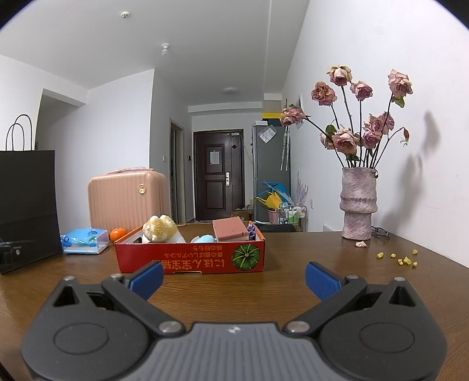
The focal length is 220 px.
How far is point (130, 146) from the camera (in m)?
2.82
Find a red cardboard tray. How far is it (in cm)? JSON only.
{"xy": [190, 258], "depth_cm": 43.5}
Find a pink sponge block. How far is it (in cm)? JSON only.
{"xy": [230, 230], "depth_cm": 50.2}
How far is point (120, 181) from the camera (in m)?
0.70
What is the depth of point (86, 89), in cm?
266.0
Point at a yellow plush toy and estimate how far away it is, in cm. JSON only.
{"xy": [160, 229], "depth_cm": 45.8}
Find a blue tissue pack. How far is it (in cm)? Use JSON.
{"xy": [83, 240], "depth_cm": 52.8}
